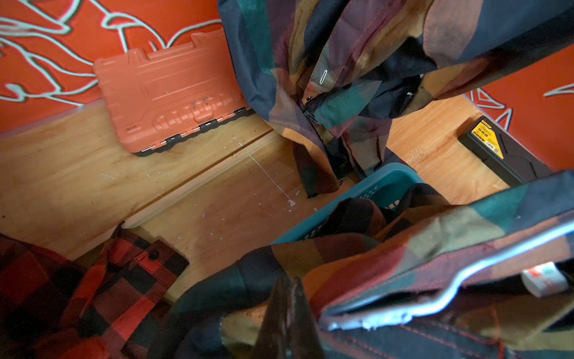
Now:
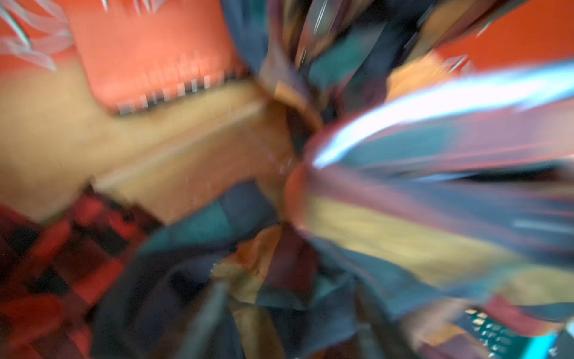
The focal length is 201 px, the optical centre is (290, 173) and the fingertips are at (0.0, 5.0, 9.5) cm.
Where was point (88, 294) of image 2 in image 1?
[124, 330]
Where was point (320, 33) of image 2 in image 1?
[325, 85]
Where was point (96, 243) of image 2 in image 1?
[128, 283]
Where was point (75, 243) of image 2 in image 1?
[110, 281]
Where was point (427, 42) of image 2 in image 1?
[426, 95]
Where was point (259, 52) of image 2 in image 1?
[267, 102]
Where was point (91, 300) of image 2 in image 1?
[127, 336]
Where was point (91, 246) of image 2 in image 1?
[124, 284]
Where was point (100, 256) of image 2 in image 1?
[132, 294]
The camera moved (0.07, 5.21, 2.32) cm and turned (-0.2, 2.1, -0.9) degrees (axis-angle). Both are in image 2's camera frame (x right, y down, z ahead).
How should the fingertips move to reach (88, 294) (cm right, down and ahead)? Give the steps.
In image 1: (124, 330)
Lens distortion: small, but non-square pixels can throw off triangulation
Depth ≈ 20.4 cm
Right of the camera ≈ -20.5 cm
Down from the camera ≈ 11.5 cm
From the fingertips = (right, down, depth) − fingertips = (-20.5, 11.5, 20.4) − (0.0, 5.0, 9.5) = (-20.5, 6.5, 10.9) cm
Would closing now pinch that exact spot? no
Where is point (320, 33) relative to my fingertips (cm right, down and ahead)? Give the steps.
In image 1: (325, 85)
Lens distortion: small
Corrected for the turn = (325, 85) rotated by (0.2, -2.1, 0.9) degrees = (319, 85)
Shift in y = 85 − 33 = 52 px
Pixels from centre = 85 − 173 = -88 px
Depth = (focal length × move down − pixels from centre × move ahead) / shift = (201 × 5.21 − (-88) × 2.32) / 52 = (1047.21 − (-204.16)) / 52 = 1251.37 / 52 = 24.1 cm
Right of the camera ≈ 3.6 cm
Down from the camera ≈ -15.7 cm
From the fingertips = (right, down, depth) − fingertips = (3.6, -15.7, 24.1) − (0.0, 5.0, 9.5) = (3.6, -20.7, 14.6) cm
Would closing now pinch that exact spot? no
